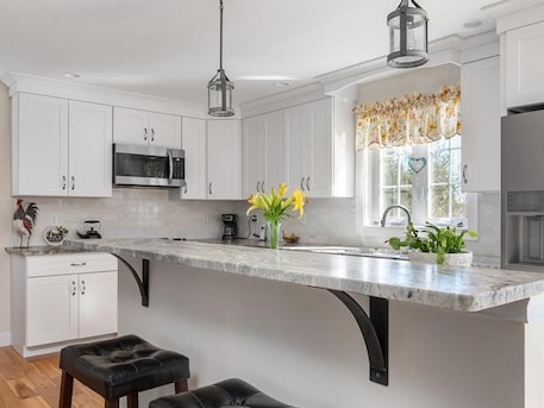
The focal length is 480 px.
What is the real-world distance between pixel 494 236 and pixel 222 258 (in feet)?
8.29

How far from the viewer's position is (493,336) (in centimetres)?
109

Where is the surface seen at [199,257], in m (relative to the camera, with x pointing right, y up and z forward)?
(-0.23, -0.17, 1.55)

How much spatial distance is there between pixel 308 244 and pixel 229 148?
1.53 metres

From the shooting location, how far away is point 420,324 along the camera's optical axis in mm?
1241

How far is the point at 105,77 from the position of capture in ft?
14.1

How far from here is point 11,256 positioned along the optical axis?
14.5ft

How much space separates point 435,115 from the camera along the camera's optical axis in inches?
147

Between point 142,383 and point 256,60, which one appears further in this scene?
point 256,60

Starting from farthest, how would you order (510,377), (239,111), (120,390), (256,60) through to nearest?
(239,111)
(256,60)
(120,390)
(510,377)

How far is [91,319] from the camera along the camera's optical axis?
4379 mm

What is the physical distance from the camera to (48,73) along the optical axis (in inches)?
163

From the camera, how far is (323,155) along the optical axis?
4439mm

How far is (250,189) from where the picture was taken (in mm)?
5310

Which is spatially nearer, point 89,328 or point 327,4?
point 327,4

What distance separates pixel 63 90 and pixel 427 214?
11.1ft

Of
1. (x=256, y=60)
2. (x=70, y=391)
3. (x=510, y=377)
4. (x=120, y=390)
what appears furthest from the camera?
(x=256, y=60)

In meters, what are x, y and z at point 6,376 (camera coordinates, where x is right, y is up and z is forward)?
(-2.00, -1.30, 3.67)

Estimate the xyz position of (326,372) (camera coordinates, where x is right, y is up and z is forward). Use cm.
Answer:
(17, -53, 151)

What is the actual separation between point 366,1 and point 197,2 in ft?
3.09

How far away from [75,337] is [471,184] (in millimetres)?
3512

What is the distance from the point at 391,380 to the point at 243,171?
14.0ft

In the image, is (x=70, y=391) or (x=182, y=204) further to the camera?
(x=182, y=204)
